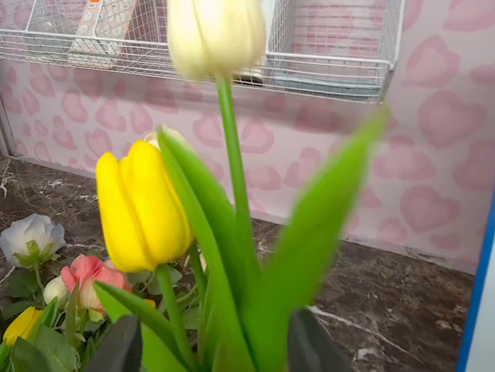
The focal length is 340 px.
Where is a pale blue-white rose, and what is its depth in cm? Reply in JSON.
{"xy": [32, 238], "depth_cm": 48.8}
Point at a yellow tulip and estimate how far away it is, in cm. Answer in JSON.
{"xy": [32, 312], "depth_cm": 41.2}
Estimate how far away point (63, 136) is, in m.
0.771
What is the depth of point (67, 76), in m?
0.701
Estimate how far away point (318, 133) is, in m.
0.530
